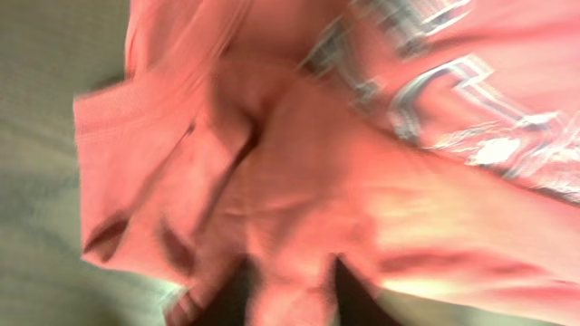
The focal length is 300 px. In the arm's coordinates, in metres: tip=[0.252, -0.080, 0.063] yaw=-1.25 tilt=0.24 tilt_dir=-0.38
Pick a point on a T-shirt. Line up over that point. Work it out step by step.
T-shirt: pixel (353, 132)
Going straight down, the gripper lands at: (271, 195)
Error right in the image ≈ 0.044 m
Error up in the image ≈ 0.032 m
Image right, in the arm's axes = (cos(yaw), sin(yaw)) = (cos(-1.25), sin(-1.25)) = (0.315, -0.949)
Image up, in the arm's axes = (-sin(yaw), cos(yaw)) = (0.949, 0.315)
Move = error right × image right + error up × image up = 0.044 × (0.315, -0.949) + 0.032 × (0.949, 0.315) = (0.044, -0.032) m
Goal = tip + move = (0.252, -0.080) + (0.044, -0.032) = (0.296, -0.112) m
Length of the move = √(0.044² + (-0.032)²) = 0.054 m
Lined up before moving (within 0.02 m)? 0.054 ≥ 0.02, so no
